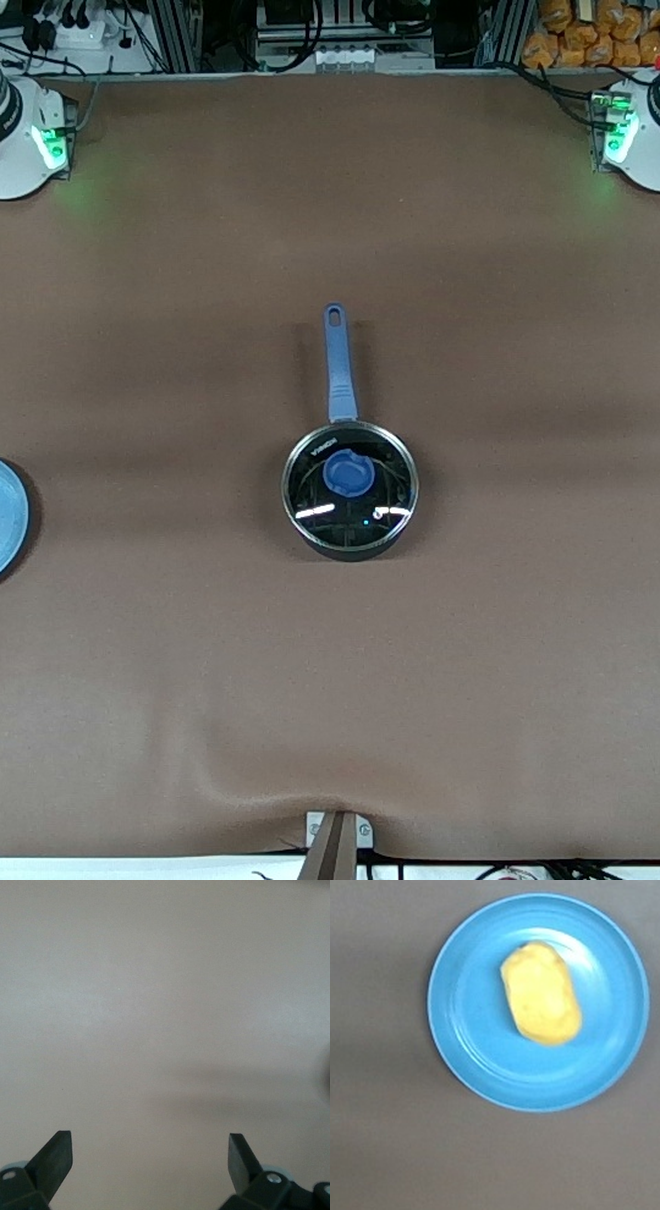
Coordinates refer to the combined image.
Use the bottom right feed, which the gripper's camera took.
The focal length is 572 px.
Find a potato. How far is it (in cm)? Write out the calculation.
Pixel: (542, 994)
Edge pixels: (525, 945), (556, 1045)
Span in the image = √((556 - 525)² + (1045 - 945)²) = 105 px
True span ≈ 9.0 cm
Depth = focal length × true span / span in the image = 572 × 9.0 / 105 = 49.0 cm
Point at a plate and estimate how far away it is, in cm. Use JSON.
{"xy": [610, 1045], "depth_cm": 52.8}
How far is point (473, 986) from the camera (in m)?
0.52
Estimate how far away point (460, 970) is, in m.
0.52
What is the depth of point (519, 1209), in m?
0.57
